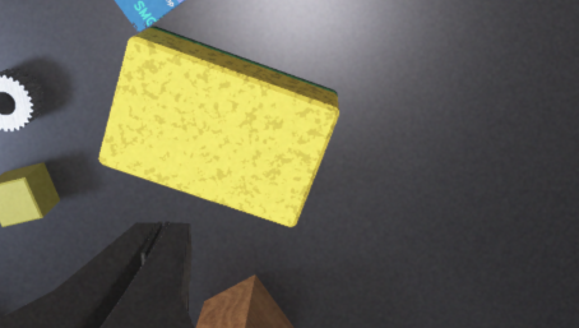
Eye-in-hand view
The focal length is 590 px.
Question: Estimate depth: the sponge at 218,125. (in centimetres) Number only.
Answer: 29.2

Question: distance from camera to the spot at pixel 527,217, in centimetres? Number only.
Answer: 34.2

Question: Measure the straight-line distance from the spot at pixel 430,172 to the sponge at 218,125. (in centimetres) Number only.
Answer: 12.5

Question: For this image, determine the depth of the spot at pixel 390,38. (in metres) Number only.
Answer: 0.309

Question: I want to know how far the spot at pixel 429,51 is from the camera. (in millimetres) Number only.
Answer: 311

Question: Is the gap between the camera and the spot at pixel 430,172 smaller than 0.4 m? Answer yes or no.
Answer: Yes.

